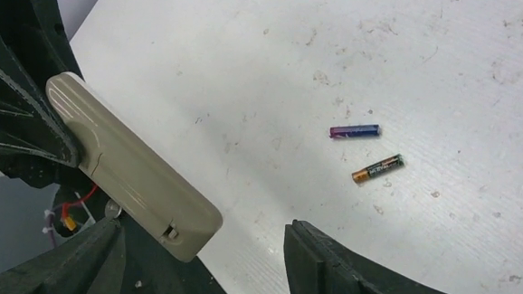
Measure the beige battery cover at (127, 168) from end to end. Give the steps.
Real size ≈ 12.5 cm
Edge pixels: (47, 92), (205, 242)
Size in the image = √((205 - 47)² + (242 - 92)²) = 218 px
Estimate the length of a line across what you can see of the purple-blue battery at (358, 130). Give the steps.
Real size ≈ 4.3 cm
Edge pixels: (329, 132), (379, 130)
Size in the image = √((379 - 329)² + (132 - 130)²) = 50 px
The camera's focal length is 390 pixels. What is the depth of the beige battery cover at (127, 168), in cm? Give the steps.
Distance = focal length × real size / size in the image = 390 × 12.5 / 218 = 22.4 cm
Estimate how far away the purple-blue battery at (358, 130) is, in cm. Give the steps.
Distance = focal length × real size / size in the image = 390 × 4.3 / 50 = 33.5 cm
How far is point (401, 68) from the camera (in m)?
0.356
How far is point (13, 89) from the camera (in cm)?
21.6
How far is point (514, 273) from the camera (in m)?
0.272
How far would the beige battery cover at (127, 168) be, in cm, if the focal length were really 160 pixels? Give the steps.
Distance = focal length × real size / size in the image = 160 × 12.5 / 218 = 9.2 cm
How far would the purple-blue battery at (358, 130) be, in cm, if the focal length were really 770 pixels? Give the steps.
Distance = focal length × real size / size in the image = 770 × 4.3 / 50 = 66.2 cm
